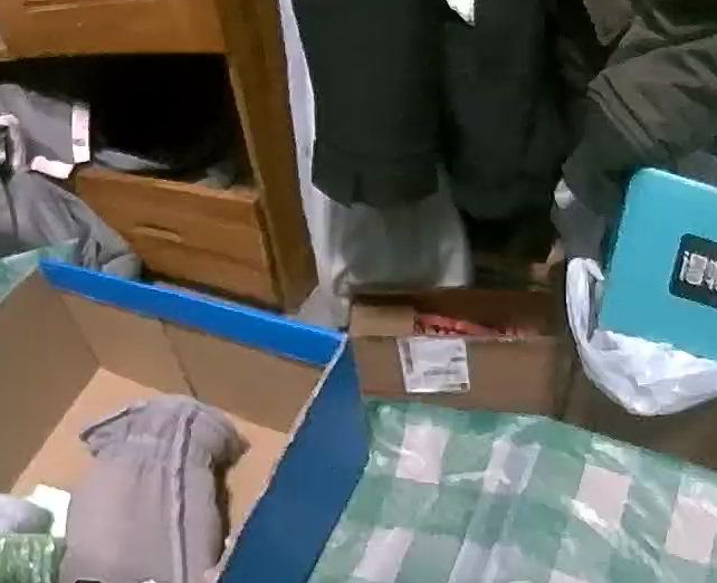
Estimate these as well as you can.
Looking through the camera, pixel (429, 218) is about 85.9cm away.
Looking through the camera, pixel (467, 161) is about 59.0cm away.
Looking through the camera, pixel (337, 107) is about 59.3cm away.
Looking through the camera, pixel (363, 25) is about 54.1cm away.
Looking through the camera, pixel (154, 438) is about 36.5cm away.
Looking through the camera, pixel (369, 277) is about 85.8cm away.
